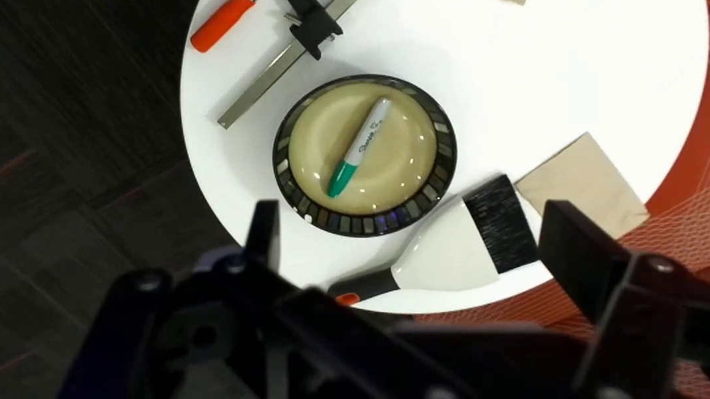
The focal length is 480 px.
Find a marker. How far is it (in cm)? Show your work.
Location: (360, 146)
Opposite edges: (329, 197), (387, 99)
Span in pixels = √((387 − 329)² + (197 − 99)²) = 114 px
True span ≈ 12.8 cm
Distance from the camera = focal length × true span / span in pixels = 480 × 12.8 / 114 = 53.9 cm
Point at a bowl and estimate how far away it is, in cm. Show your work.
Location: (448, 154)
Opposite edges: (273, 166), (456, 145)
Span in pixels = √((456 − 273)² + (166 − 145)²) = 184 px
True span ≈ 19.9 cm
Distance from the camera = focal length × true span / span in pixels = 480 × 19.9 / 184 = 51.9 cm
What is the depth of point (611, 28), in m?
0.52
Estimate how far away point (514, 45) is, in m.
0.53
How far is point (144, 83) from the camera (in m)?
1.27
